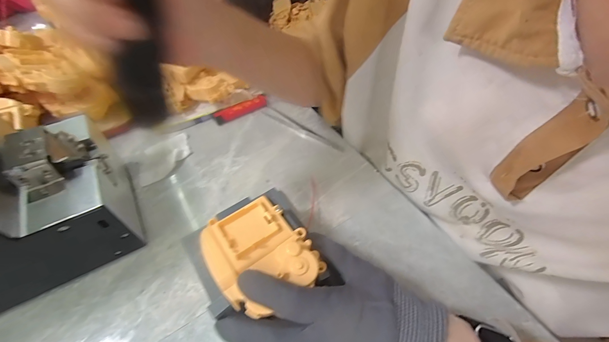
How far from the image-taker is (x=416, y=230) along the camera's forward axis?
29.1 cm

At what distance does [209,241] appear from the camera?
8.60 inches

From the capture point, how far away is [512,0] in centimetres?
15.2

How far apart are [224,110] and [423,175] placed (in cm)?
27.4

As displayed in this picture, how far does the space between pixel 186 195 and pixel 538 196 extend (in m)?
0.32

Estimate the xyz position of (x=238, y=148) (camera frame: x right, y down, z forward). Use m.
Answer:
(-0.086, -0.029, 0.357)

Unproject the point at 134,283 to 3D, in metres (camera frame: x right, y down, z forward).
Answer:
(-0.158, 0.104, 0.253)

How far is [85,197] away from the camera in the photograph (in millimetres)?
223

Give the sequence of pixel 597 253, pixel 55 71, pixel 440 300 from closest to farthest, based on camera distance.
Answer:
pixel 597 253 < pixel 440 300 < pixel 55 71

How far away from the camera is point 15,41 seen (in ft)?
1.13

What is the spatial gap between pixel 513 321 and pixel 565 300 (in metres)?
0.05

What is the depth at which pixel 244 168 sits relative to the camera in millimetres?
338

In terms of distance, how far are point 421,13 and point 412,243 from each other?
20.9cm

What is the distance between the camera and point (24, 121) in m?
0.30

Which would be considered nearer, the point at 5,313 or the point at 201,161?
the point at 5,313

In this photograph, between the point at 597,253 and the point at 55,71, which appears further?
the point at 55,71

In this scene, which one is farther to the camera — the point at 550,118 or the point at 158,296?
the point at 158,296

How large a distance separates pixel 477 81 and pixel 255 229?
0.659 ft

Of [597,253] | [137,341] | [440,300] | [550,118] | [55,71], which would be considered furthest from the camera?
[55,71]

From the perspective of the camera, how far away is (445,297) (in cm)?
24.8

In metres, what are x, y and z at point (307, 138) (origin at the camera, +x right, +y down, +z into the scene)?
(0.004, -0.044, 0.369)

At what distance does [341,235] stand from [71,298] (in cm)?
25.5

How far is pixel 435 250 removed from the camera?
27.9 centimetres
